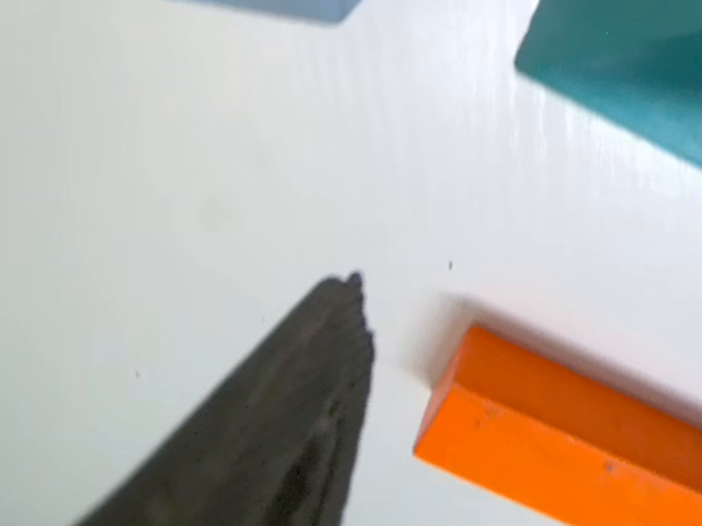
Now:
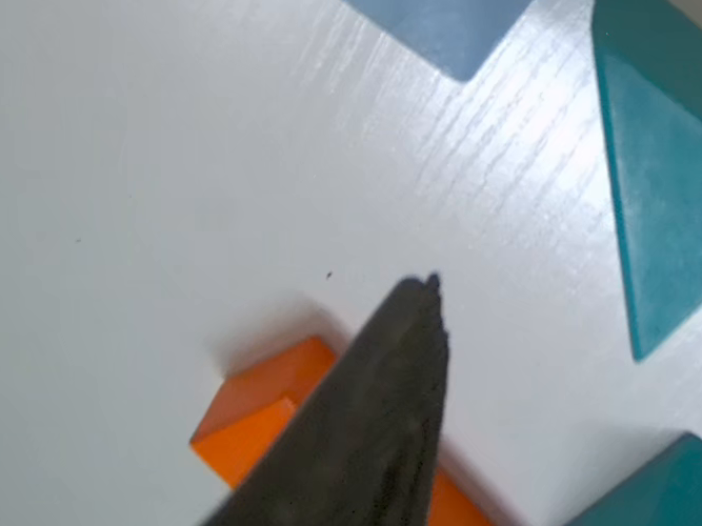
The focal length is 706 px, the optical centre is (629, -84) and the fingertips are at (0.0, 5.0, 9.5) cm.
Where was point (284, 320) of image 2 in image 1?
[442, 318]
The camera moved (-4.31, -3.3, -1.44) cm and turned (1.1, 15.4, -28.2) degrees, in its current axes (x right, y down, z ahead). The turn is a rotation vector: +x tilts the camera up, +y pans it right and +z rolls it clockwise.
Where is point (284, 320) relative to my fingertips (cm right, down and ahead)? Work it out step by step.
Same point in image 1: (442, 318)
Lens distortion: small
Corrected for the turn = (442, 318) rotated by (-1.1, -15.4, 28.2) degrees = (9, 191)
Parallax in x = 9 - 284 = -275 px
Pixels from centre = 9 - 629 = -620 px
Depth = (focal length * move right - pixels from centre * move ahead) / parallax = (706 * (-4.31) - (-620) * (-1.44)) / (-275) = (-3042.86 - 892.8) / (-275) = -3935.66 / (-275) = 14.3 cm
Right of the camera ≈ -7.0 cm
Down from the camera ≈ 7.7 cm
From the fingertips = (right, down, depth) - fingertips = (-7.0, 7.7, 14.3) - (0.0, 5.0, 9.5) = (-7.0, 2.7, 4.8) cm
If I closed now, would that point be between the fingertips? no
